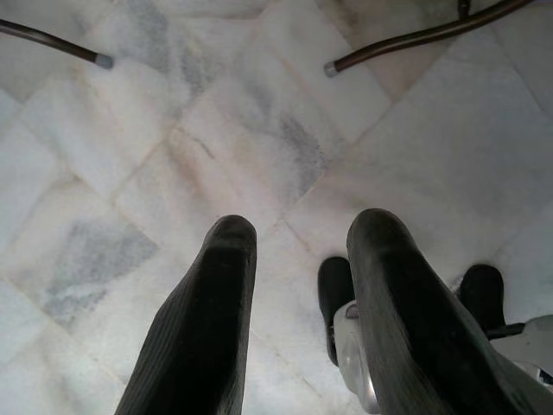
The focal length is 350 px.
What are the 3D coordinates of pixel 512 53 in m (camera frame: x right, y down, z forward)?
(0.416, -0.277, 0.620)

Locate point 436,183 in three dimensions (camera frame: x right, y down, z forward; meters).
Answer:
(0.281, -0.045, 0.624)

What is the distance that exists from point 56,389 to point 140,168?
44.3cm

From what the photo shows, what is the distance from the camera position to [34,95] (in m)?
0.683

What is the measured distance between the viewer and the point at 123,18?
0.675 m

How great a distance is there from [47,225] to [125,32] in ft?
1.311

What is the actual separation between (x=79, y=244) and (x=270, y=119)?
0.431 meters

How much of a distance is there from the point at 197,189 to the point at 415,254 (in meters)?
0.606

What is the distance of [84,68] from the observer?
67.7cm

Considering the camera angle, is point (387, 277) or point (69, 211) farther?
point (69, 211)

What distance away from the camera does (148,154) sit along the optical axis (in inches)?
26.11

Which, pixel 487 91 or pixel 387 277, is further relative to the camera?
pixel 487 91

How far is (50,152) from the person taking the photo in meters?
0.676

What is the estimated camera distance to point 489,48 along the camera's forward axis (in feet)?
2.043

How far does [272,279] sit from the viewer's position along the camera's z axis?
25.10 inches

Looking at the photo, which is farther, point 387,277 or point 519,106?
point 519,106

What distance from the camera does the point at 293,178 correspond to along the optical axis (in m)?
0.643

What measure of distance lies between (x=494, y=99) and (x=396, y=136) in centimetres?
18.5

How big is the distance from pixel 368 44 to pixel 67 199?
634mm

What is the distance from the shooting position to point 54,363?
661 mm

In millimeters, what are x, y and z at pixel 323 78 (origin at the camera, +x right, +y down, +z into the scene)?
(83, -240, 645)
